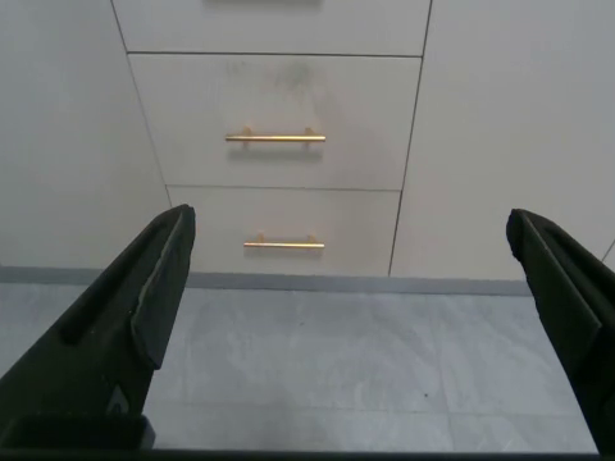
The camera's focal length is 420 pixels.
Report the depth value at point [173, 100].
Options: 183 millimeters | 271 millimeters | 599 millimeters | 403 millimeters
599 millimeters
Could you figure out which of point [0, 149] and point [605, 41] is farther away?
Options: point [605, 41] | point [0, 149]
point [0, 149]
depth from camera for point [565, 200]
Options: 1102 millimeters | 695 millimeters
695 millimeters
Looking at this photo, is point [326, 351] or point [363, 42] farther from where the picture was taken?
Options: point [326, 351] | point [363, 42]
point [326, 351]
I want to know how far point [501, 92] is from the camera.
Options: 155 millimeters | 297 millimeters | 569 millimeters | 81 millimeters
569 millimeters
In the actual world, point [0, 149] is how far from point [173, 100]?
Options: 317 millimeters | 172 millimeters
317 millimeters
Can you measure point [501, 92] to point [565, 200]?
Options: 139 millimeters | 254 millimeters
254 millimeters
